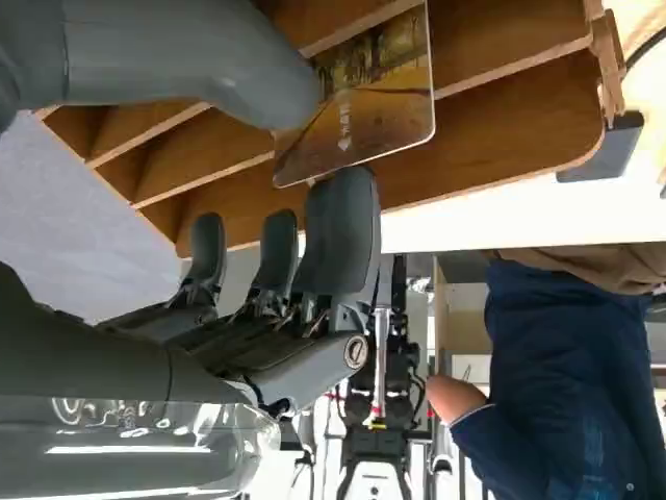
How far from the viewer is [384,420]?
1.605 metres

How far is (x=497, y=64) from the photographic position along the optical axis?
11.5cm

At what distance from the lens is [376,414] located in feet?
5.237

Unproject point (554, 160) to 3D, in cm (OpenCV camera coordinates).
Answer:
(6.2, -2.5, 12.2)

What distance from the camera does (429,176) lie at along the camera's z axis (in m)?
0.148

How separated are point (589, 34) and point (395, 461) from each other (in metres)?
1.646

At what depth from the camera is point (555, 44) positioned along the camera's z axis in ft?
0.349

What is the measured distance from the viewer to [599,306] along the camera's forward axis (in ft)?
2.471

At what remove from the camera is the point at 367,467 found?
1.534 m

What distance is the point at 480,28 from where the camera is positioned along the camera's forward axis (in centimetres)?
12.4

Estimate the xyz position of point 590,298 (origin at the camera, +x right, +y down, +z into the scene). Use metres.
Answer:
(0.452, 0.085, 0.758)

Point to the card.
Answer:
[360,96]
